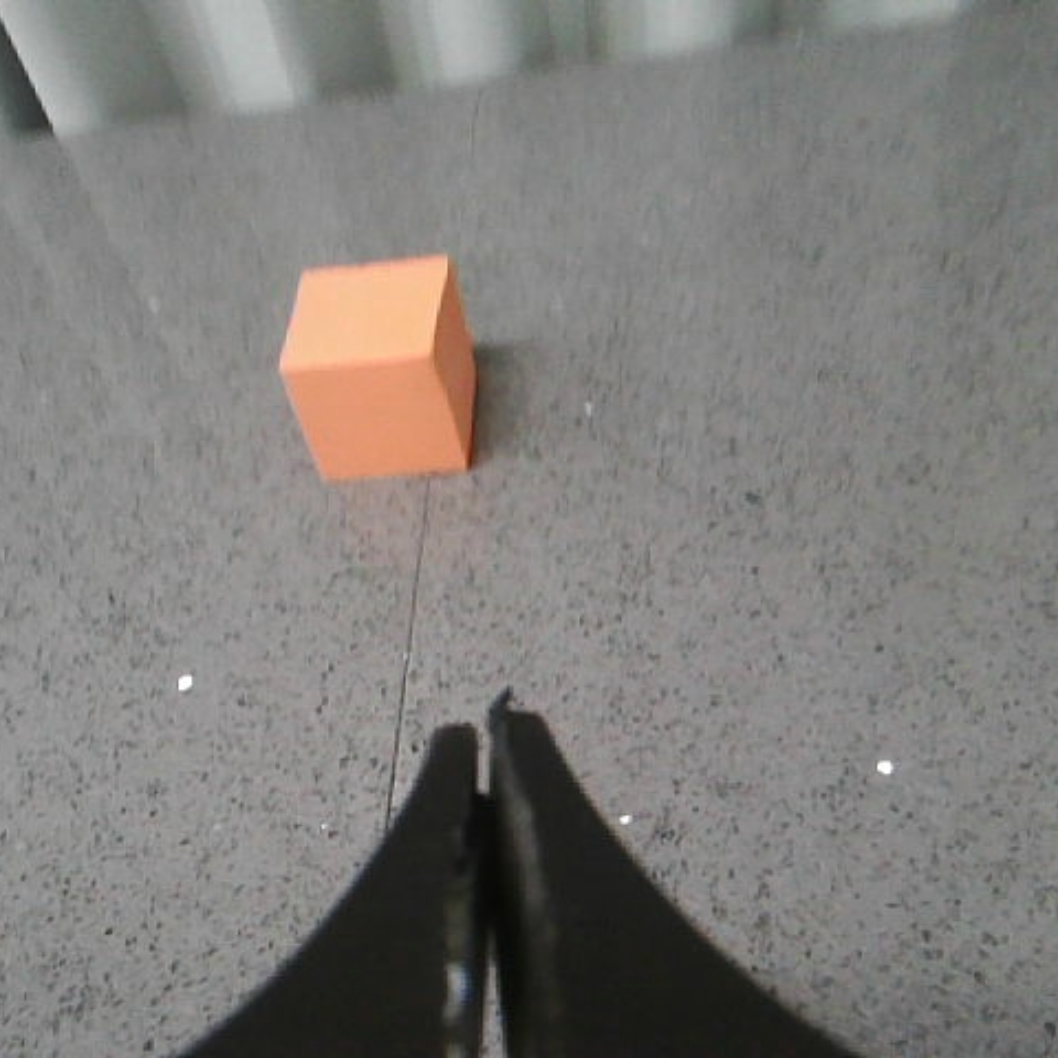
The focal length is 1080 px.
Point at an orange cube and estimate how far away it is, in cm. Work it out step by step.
Position in the image: (380, 366)
Edges: (366, 262), (389, 477)
Size in the image = sqrt((389 - 366)^2 + (477 - 262)^2) = 216 px
Physical size ≈ 8.5 cm
Depth = focal length * physical size / size in the image = 1080 * 8.5 / 216 = 42.5 cm
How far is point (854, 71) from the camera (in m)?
0.585
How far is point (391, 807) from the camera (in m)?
0.339
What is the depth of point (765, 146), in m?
0.549
